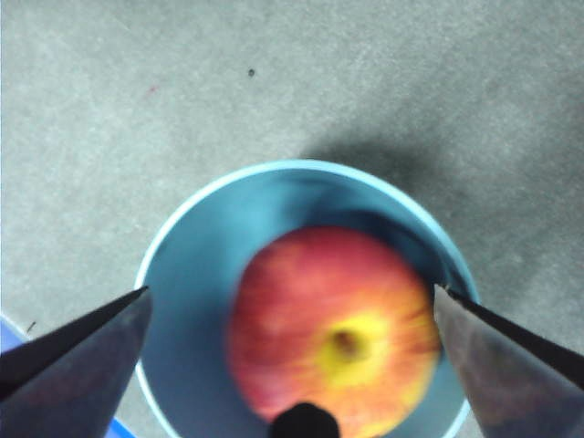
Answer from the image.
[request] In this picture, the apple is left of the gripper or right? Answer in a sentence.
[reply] It's right for the apple.
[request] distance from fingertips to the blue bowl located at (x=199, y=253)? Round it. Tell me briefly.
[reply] About 5 centimetres straight-line.
